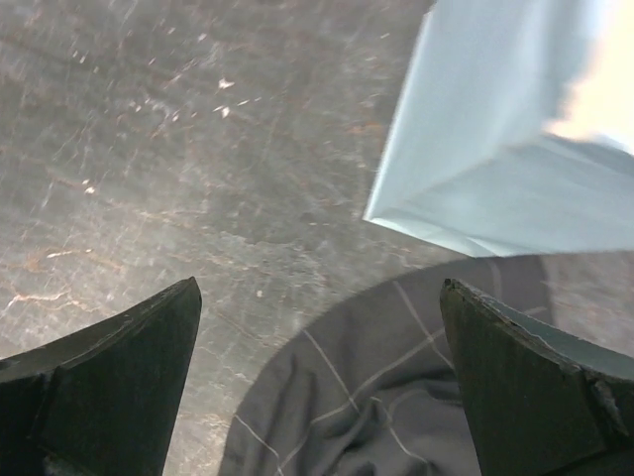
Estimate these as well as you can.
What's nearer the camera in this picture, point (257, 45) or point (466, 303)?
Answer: point (466, 303)
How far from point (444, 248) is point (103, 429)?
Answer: 13.5 in
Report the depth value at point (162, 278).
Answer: 14.0 in
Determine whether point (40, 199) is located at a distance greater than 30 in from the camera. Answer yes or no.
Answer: no
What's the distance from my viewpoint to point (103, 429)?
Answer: 3.4 in
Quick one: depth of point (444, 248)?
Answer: 15.2 in
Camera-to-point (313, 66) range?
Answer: 15.2 in
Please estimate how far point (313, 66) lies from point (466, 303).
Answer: 12.5 in
